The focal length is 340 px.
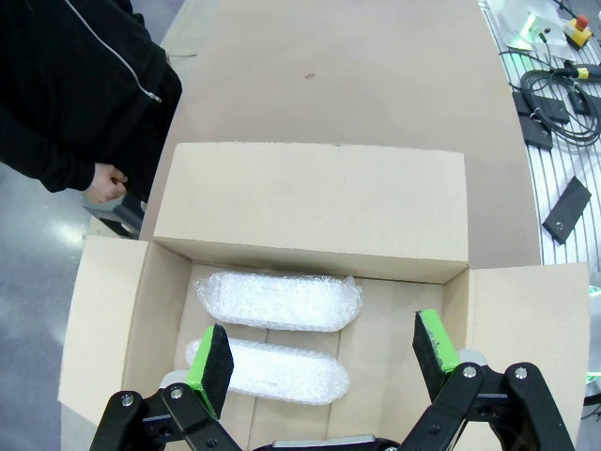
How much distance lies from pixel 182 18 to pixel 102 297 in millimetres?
2514

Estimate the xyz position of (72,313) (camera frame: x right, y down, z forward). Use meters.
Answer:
(-0.294, 0.109, 0.362)

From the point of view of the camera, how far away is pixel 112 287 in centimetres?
36.1

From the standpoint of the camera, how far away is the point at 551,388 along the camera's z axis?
0.719 ft

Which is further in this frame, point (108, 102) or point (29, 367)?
point (29, 367)

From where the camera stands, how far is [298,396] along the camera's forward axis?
1.044 ft

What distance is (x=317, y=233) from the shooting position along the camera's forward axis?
0.338 m

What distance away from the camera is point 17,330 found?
152.4 centimetres

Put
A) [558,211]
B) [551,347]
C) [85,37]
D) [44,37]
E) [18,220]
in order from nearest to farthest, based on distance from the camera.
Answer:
[551,347] → [44,37] → [85,37] → [558,211] → [18,220]

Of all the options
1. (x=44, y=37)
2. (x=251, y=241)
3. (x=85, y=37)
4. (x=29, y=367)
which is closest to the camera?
(x=251, y=241)

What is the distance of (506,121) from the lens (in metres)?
0.461

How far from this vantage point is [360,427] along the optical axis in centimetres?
35.9

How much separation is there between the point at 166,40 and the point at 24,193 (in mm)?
1507

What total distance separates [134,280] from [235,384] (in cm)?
16.3

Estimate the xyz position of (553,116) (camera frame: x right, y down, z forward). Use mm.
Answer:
(575, -253, 588)

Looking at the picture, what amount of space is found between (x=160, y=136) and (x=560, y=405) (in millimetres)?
855

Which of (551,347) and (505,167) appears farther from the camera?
(505,167)

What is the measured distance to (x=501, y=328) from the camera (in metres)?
0.272

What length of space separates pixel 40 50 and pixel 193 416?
60.3cm

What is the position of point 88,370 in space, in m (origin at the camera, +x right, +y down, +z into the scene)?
(-0.258, 0.173, 0.335)

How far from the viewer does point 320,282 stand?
347 millimetres

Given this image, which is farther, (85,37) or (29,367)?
(29,367)

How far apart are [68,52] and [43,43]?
54 mm
